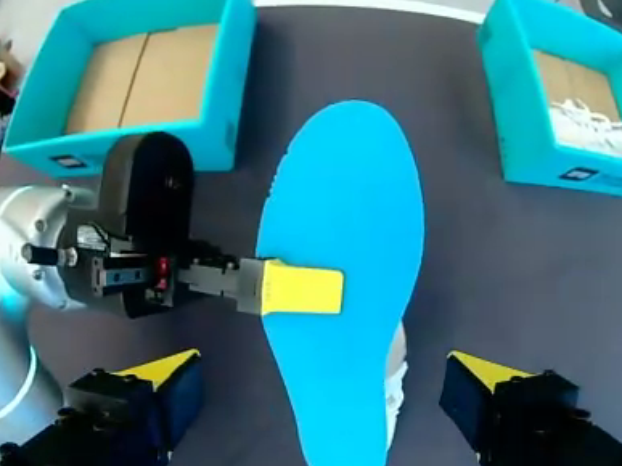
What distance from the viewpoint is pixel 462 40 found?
50.2 cm

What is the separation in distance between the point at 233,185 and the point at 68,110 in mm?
396

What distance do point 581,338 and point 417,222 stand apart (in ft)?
1.634

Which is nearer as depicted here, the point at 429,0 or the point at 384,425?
the point at 384,425

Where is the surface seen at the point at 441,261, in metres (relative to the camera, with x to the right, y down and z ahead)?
(0.180, 0.039, 0.443)

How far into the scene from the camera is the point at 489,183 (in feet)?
1.503

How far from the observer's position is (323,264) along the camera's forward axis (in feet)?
0.568

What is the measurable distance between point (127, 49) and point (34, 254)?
55.7 cm

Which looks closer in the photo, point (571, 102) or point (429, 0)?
point (571, 102)

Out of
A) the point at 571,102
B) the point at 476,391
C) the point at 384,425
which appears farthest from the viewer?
the point at 571,102

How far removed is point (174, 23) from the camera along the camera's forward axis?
501 millimetres

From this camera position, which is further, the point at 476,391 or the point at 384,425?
the point at 384,425

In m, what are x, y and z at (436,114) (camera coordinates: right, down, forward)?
(0.193, -0.184, 0.478)

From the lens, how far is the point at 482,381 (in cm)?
8.0

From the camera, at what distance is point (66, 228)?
0.175 meters

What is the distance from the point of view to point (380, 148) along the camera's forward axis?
175 millimetres

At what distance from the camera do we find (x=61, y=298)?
0.193 m

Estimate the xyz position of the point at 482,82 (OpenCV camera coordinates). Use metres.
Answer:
(0.293, -0.260, 0.487)

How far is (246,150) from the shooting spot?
47.7 cm

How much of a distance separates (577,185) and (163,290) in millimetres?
589

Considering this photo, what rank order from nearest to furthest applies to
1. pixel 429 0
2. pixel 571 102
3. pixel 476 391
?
1. pixel 476 391
2. pixel 571 102
3. pixel 429 0

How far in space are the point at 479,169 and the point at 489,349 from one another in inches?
10.60

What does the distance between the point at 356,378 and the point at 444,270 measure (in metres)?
0.311
